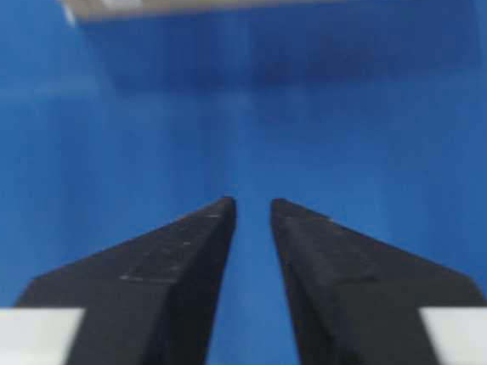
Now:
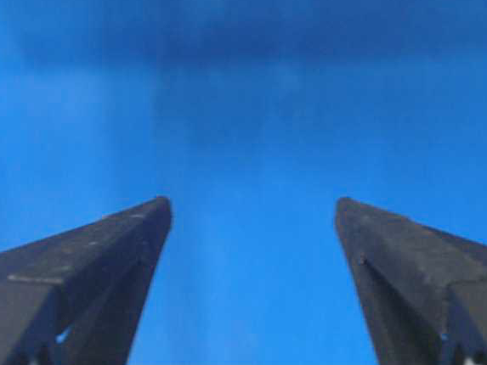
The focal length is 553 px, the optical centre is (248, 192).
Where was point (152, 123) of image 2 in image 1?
[198, 123]
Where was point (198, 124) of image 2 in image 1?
[230, 122]
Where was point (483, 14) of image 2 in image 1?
[425, 43]
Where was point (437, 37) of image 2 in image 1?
[394, 59]
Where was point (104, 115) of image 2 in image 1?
[164, 117]
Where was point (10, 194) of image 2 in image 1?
[97, 175]
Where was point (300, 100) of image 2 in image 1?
[301, 104]
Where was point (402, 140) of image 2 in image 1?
[376, 131]
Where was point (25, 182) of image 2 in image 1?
[108, 166]
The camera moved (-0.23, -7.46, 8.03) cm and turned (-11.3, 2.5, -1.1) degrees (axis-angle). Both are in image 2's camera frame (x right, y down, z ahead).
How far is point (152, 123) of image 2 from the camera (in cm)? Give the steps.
Same point in image 1: (198, 123)
Lens distortion: small
With the camera's turn undone = (198, 123) rotated by (11.3, -2.5, 1.1) degrees = (173, 6)
Shift in y = 6 - 123 = -117 px
Pixels from centre = 6 - 192 = -186 px
Depth = (focal length * move down - pixels from centre * move ahead) / shift = (553 * (-7.46) - (-186) * 8.03) / (-117) = (-4125.38 - (-1493.58)) / (-117) = -2631.8 / (-117) = 22.5 cm
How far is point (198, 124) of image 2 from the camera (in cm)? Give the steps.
Same point in image 1: (230, 122)
Lens distortion: small
With the camera's turn undone = (230, 122) rotated by (11.3, -2.5, 1.1) degrees = (207, 6)
Shift in y = 6 - 124 = -118 px
Pixels from centre = 6 - 192 = -186 px
Depth = (focal length * move down - pixels from centre * move ahead) / shift = (553 * (-7.46) - (-186) * 8.03) / (-118) = (-4125.38 - (-1493.58)) / (-118) = -2631.8 / (-118) = 22.3 cm
